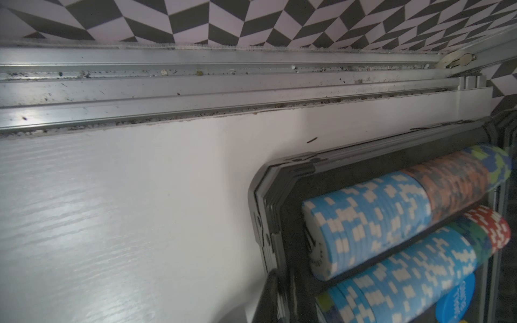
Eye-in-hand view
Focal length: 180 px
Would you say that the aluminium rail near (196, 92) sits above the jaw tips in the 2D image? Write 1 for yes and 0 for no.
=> 1.
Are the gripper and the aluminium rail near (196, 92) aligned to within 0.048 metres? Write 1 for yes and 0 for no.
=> 0
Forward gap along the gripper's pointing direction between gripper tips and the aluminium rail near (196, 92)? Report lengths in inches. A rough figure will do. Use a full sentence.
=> Along where the gripper points, the separation between its tips and the aluminium rail near (196, 92) is 3 inches.
